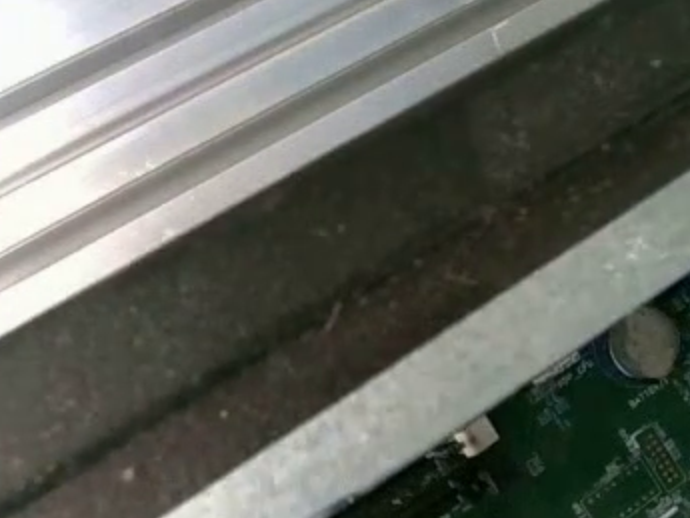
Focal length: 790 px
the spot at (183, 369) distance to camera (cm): 4.4
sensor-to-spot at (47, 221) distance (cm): 21.7
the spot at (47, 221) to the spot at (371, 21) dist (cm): 11.2
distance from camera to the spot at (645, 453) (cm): 20.2
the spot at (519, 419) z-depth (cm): 19.9
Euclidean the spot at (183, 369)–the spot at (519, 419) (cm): 16.7
